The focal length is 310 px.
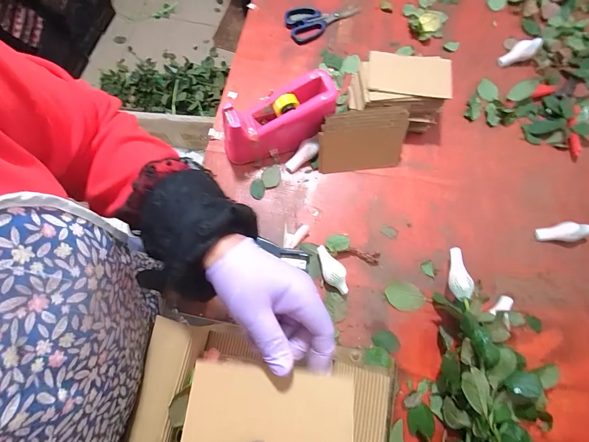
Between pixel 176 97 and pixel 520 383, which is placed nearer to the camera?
pixel 520 383

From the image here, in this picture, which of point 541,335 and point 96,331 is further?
point 541,335

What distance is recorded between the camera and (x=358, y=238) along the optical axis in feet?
1.759

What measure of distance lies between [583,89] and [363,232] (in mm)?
533

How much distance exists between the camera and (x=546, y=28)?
2.084 ft

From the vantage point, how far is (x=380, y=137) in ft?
1.736

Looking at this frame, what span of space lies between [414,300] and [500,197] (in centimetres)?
25.2

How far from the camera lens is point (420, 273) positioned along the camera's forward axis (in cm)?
51.7

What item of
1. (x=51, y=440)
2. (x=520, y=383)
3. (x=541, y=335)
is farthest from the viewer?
(x=541, y=335)

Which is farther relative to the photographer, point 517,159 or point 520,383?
point 517,159

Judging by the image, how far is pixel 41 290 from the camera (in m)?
0.194

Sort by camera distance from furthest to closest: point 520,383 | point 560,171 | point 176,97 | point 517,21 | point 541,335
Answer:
point 176,97 > point 517,21 > point 560,171 > point 541,335 > point 520,383

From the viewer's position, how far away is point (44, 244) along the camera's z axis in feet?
0.640

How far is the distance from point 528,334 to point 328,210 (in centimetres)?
37.3

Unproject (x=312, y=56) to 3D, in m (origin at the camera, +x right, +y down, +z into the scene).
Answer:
(0.037, -0.338, 0.639)

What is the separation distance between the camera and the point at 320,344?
26.1cm

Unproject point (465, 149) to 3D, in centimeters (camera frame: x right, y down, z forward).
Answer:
(32.2, -13.5, 58.5)

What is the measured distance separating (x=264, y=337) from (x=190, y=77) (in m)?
1.412

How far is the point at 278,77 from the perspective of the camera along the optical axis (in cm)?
63.5

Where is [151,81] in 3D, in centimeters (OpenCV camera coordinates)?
(-64.3, -62.4, 139.1)

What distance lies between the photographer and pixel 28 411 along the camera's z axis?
0.601 feet

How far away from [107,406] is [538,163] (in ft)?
2.423

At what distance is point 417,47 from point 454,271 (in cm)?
46.7
